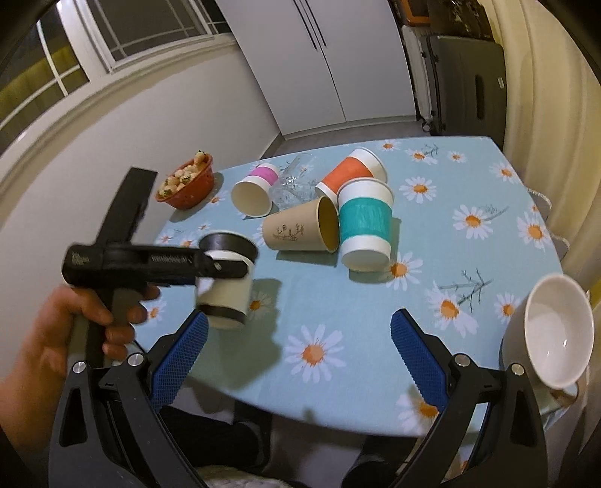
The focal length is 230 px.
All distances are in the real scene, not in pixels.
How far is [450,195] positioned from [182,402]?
98.1 centimetres

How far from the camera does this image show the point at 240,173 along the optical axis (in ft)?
1.82

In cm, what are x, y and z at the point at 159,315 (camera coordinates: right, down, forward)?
(-24.3, 11.7, 34.4)

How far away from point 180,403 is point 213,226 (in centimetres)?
69.7

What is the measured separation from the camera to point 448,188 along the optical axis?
0.29 metres

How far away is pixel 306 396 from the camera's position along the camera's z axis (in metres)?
0.20

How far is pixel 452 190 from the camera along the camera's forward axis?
286mm

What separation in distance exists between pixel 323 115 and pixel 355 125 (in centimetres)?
23.7

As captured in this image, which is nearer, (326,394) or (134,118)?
(326,394)

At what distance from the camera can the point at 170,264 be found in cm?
15.3

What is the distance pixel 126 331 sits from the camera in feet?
0.50

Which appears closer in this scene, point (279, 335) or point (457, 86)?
point (279, 335)

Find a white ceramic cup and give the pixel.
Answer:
(556, 330)

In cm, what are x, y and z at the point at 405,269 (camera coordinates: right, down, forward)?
(12.4, 2.3, 24.6)

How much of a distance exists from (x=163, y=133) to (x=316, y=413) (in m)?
1.06

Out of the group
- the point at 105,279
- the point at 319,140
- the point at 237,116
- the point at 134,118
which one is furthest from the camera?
the point at 319,140

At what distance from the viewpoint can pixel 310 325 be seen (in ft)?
0.81

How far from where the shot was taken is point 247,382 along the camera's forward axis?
22.5cm
